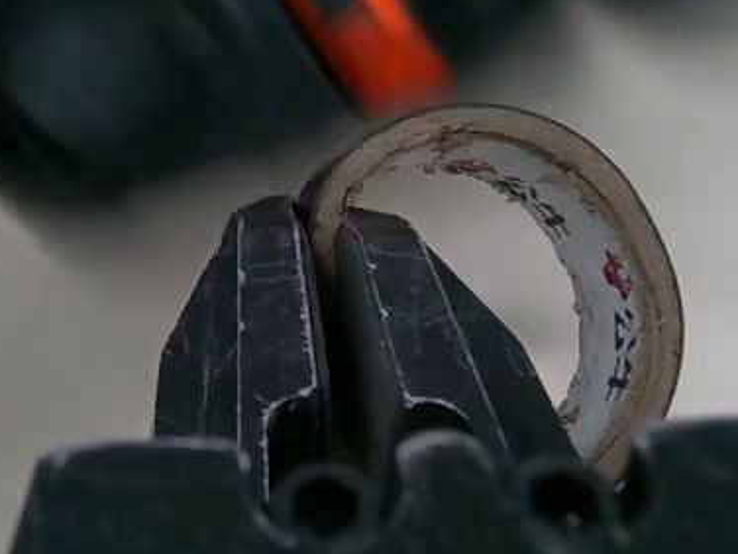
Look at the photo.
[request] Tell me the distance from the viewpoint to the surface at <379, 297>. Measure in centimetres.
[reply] 7.7 cm
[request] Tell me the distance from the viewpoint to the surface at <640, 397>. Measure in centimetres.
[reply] 10.9 cm
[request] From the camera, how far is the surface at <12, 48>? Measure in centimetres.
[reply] 14.8 cm
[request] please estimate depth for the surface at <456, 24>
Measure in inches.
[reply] 6.7 in
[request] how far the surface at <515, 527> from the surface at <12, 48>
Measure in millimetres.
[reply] 138 mm
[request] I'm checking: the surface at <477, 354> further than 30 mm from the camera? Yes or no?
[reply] yes
